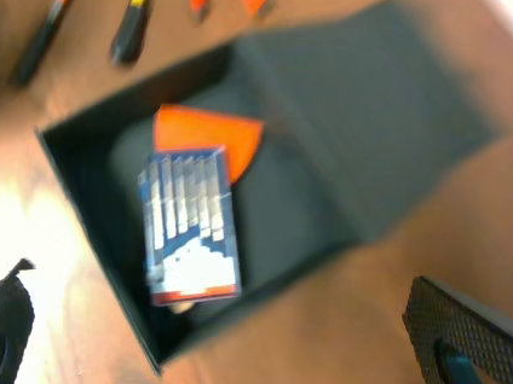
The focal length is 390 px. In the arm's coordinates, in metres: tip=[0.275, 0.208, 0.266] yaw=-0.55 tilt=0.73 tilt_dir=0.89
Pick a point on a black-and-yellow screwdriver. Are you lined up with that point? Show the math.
Black-and-yellow screwdriver: pixel (128, 39)
Where the gripper would land if it went straight down: (181, 292)
Error right in the image ≈ -0.060 m
Error up in the image ≈ 0.242 m
Image right, in the arm's axes = (cos(yaw), sin(yaw)) = (cos(-0.55), sin(-0.55)) = (0.853, -0.523)
Image up, in the arm's axes = (-sin(yaw), cos(yaw)) = (0.523, 0.853)
Move = error right · image right + error up · image up = -0.060 · (0.853, -0.523) + 0.242 · (0.523, 0.853) = (0.075, 0.238) m
Target = tip + move = (0.275, 0.208) + (0.075, 0.238) = (0.350, 0.446) m
Length of the move = √(0.075² + 0.238²) = 0.250 m
Lined up (within 0.02 m)? 0.250 ≥ 0.02, so no
